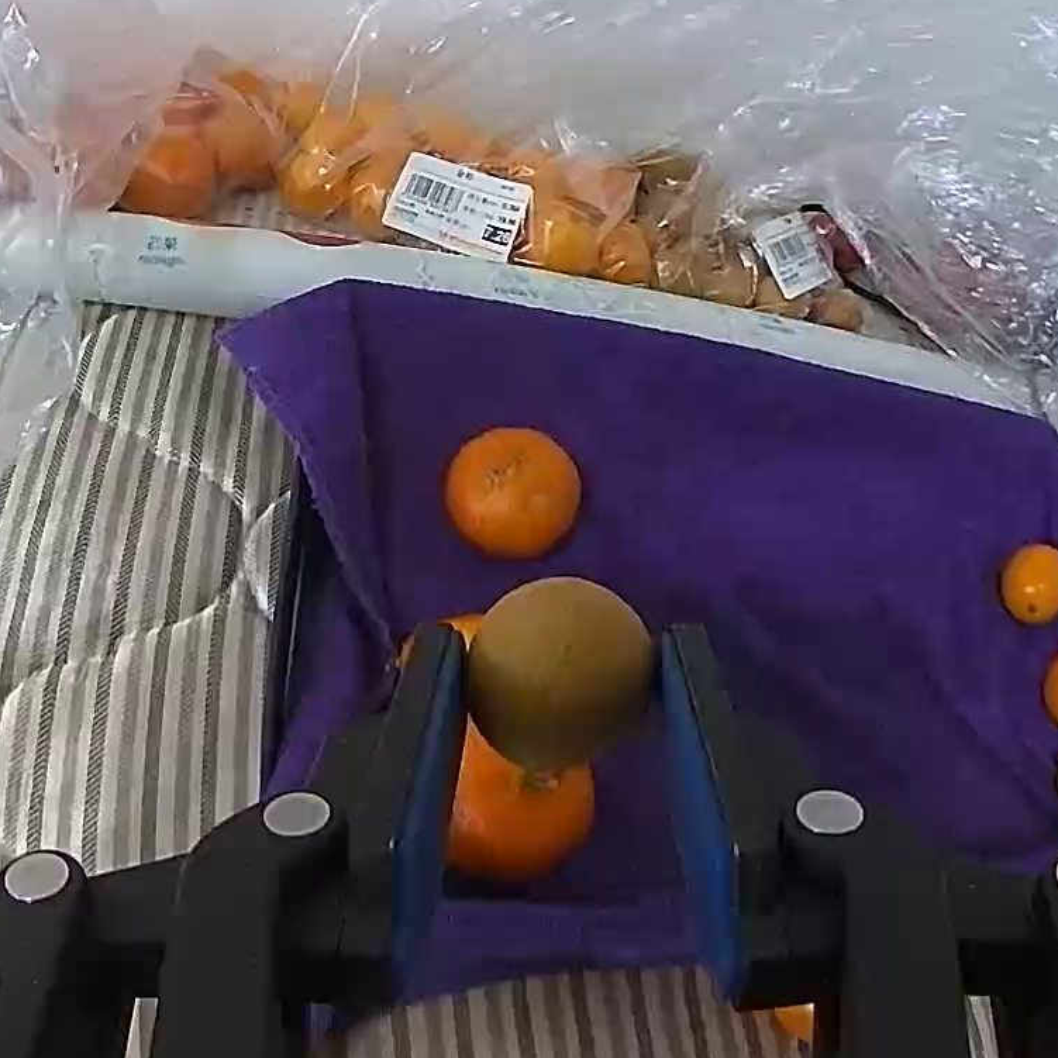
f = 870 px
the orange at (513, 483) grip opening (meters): 0.041
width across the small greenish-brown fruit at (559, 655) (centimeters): 2.7
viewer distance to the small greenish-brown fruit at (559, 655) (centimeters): 10.9
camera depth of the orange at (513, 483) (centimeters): 25.7
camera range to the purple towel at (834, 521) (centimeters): 32.1
